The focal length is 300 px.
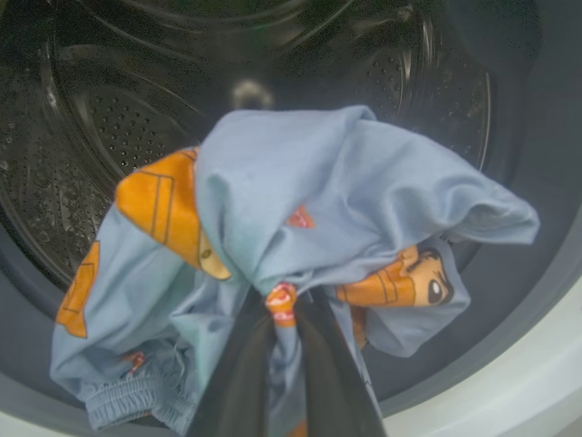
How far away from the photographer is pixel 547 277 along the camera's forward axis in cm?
13.9

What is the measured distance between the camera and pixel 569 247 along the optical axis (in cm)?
12.6

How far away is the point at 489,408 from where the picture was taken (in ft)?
0.73

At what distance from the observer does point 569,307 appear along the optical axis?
160 mm

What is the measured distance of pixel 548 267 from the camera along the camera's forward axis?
0.14 meters

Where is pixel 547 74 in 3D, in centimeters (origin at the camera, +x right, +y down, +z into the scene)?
(8.9, -5.0, 9.8)

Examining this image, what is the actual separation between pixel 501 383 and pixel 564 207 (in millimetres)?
150

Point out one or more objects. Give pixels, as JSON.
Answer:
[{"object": "steel drum", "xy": [87, 152]}]

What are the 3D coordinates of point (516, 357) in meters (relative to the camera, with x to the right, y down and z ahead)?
(0.144, 0.089, 0.187)

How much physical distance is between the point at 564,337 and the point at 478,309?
0.06m

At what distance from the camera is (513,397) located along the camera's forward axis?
21.5cm

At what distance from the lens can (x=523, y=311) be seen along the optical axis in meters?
0.15

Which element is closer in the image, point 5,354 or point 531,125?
point 531,125

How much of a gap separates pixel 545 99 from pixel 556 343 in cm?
16.5

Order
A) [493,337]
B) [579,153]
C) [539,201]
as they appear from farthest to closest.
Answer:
[493,337] > [539,201] > [579,153]

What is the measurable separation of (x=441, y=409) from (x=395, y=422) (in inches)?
1.35

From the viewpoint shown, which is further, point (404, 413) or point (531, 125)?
point (404, 413)

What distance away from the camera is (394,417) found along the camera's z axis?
0.711ft
